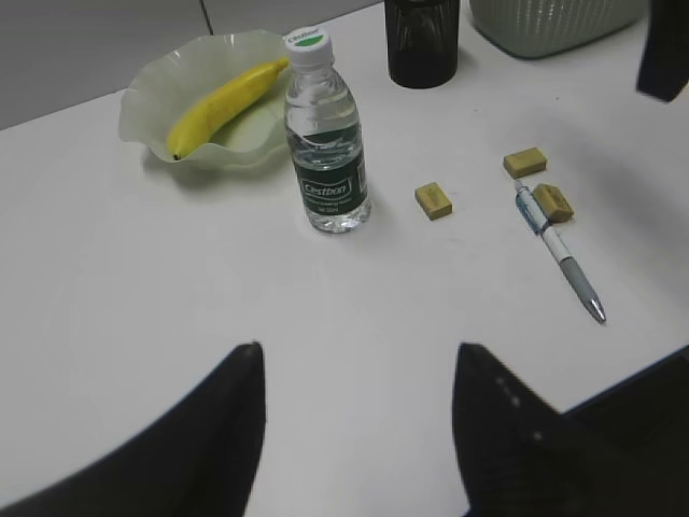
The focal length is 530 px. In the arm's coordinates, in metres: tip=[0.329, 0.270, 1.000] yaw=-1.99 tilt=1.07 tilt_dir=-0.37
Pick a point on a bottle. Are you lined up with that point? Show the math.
Bottle: at (321, 115)
Going straight down, the gripper lands: below the image
Offset right in the image ≈ -0.033 m
Offset up in the image ≈ 0.262 m
Image right, in the arm's axes = (cos(yaw), sin(yaw)) = (cos(-1.99), sin(-1.99)) = (-0.407, -0.913)
Image up, in the arm's axes = (-sin(yaw), cos(yaw)) = (0.913, -0.407)
Move = offset right × image right + offset up × image up = -0.033 × (-0.407, -0.913) + 0.262 × (0.913, -0.407) = (0.253, -0.077) m
Target = tip + move = (0.329, 0.270) + (0.253, -0.077) = (0.582, 0.193) m
Length of the move = √(0.253² + (-0.077)²) = 0.264 m
Lined up (within 0.02 m)? 0.264 ≥ 0.02, so no
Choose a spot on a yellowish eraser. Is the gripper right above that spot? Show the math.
Yellowish eraser: at (432, 198)
Going straight down, the gripper lands: below the image
Offset right in the image ≈ 0.051 m
Offset up in the image ≈ 0.277 m
Image right, in the arm's axes = (cos(yaw), sin(yaw)) = (cos(-1.99), sin(-1.99)) = (-0.407, -0.913)
Image up, in the arm's axes = (-sin(yaw), cos(yaw)) = (0.913, -0.407)
Move = offset right × image right + offset up × image up = 0.051 × (-0.407, -0.913) + 0.277 × (0.913, -0.407) = (0.232, -0.159) m
Target = tip + move = (0.329, 0.270) + (0.232, -0.159) = (0.561, 0.111) m
Length of the move = √(0.232² + (-0.159)²) = 0.281 m
Lined up (within 0.02 m)? 0.281 ≥ 0.02, so no
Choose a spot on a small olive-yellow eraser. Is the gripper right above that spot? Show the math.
Small olive-yellow eraser: at (549, 196)
Going straight down, the gripper lands: below the image
Offset right in the image ≈ 0.146 m
Offset up in the image ≈ 0.263 m
Image right, in the arm's axes = (cos(yaw), sin(yaw)) = (cos(-1.99), sin(-1.99)) = (-0.407, -0.913)
Image up, in the arm's axes = (-sin(yaw), cos(yaw)) = (0.913, -0.407)
Move = offset right × image right + offset up × image up = 0.146 × (-0.407, -0.913) + 0.263 × (0.913, -0.407) = (0.181, -0.240) m
Target = tip + move = (0.329, 0.270) + (0.181, -0.240) = (0.510, 0.030) m
Length of the move = √(0.181² + (-0.240)²) = 0.301 m
Lined up (within 0.02 m)? 0.301 ≥ 0.02, so no
